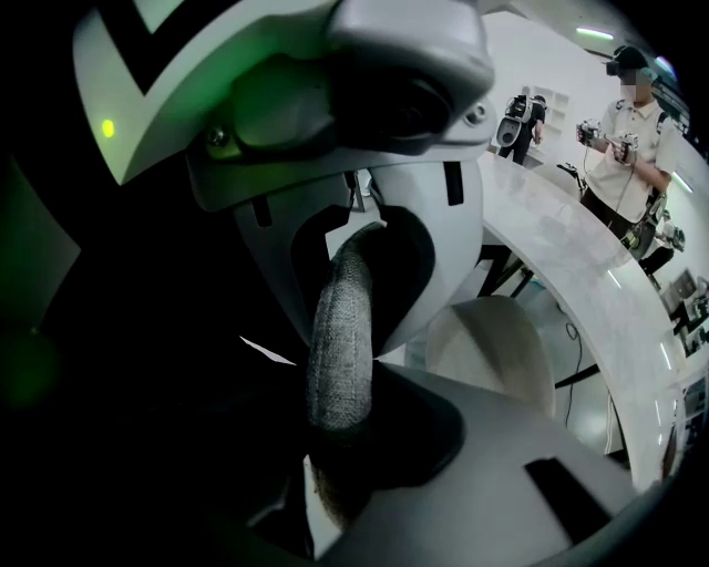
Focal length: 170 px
Input: is the spot at pixel (373, 207) further away than 2 feet from cam
Output: Yes.
